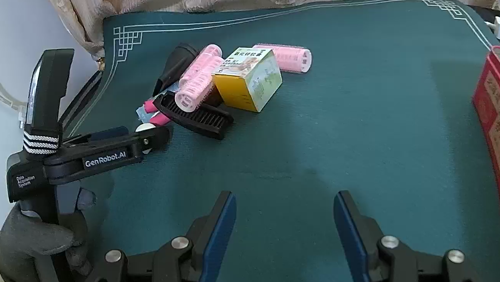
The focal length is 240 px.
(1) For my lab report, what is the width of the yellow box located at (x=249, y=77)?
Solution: 0.071 meters.
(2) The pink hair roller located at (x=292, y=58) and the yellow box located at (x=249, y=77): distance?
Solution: 0.063 meters.
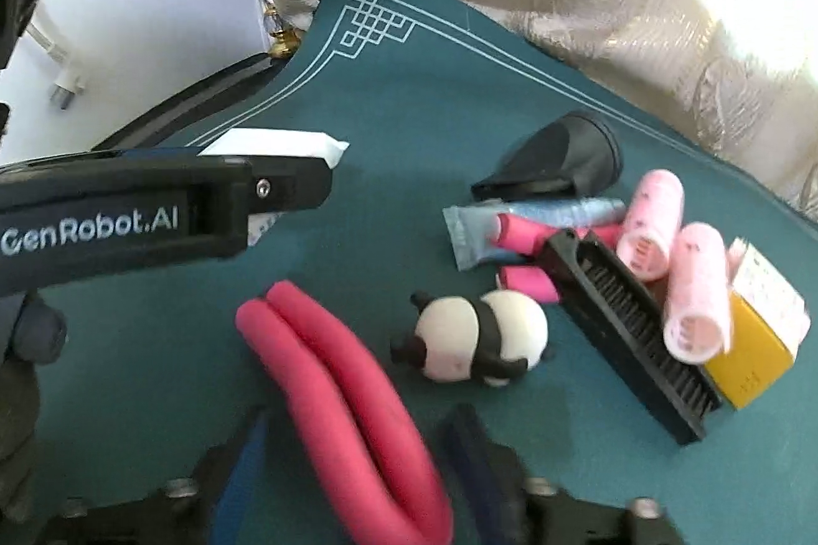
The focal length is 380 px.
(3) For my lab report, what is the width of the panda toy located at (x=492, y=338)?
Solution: 0.025 meters.
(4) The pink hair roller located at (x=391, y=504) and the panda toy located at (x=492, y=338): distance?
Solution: 0.056 meters.
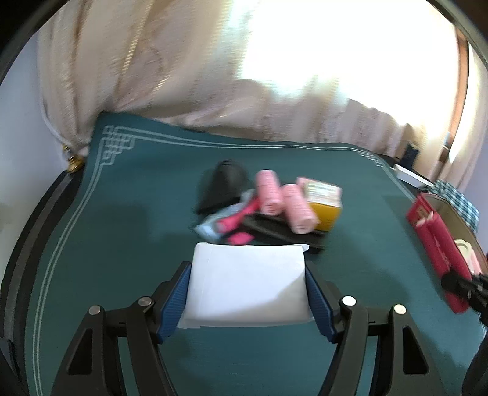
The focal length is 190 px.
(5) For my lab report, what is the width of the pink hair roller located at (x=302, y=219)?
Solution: 0.028 meters.
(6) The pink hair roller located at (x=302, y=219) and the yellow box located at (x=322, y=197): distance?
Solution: 0.058 meters.
